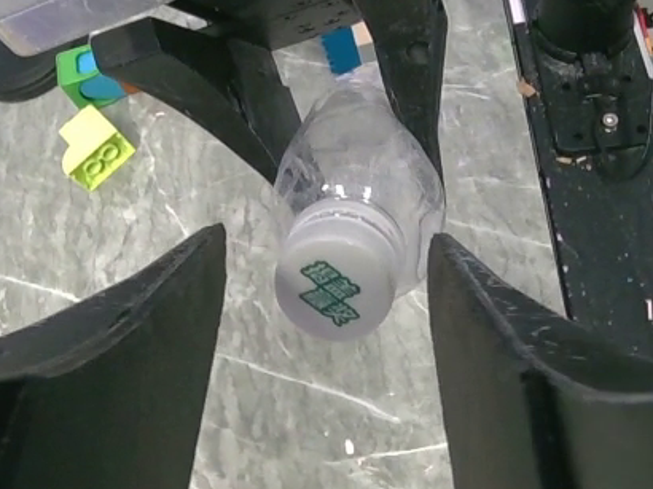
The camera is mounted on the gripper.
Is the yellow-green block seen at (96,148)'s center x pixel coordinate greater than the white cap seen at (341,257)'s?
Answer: No
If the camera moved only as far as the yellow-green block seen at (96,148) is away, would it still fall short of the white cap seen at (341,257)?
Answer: No
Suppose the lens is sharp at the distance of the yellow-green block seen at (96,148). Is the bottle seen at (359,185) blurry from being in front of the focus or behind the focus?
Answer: In front of the focus
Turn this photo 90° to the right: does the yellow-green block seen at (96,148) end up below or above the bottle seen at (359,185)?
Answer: Above
